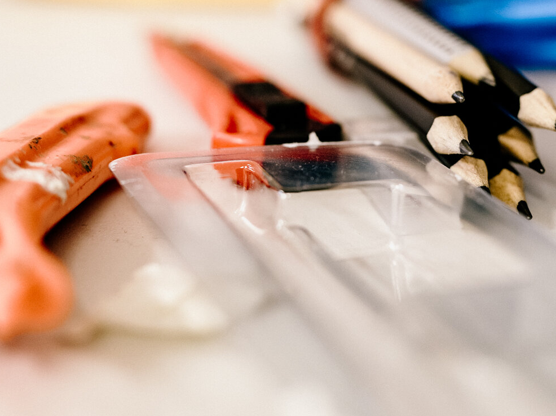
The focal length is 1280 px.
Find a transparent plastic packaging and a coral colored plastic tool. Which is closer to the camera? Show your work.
Transparent plastic packaging: pixel (379, 280), depth ≈ 26.0 cm
Coral colored plastic tool: pixel (238, 98), depth ≈ 32.9 cm
Comparison: 26.0 < 32.9
Answer: transparent plastic packaging
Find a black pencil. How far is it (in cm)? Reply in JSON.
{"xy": [409, 106], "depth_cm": 32.0}
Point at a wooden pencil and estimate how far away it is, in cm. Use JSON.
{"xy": [417, 29], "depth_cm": 34.0}
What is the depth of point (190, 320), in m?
0.250
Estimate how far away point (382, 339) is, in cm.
24.0
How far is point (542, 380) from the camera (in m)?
0.238
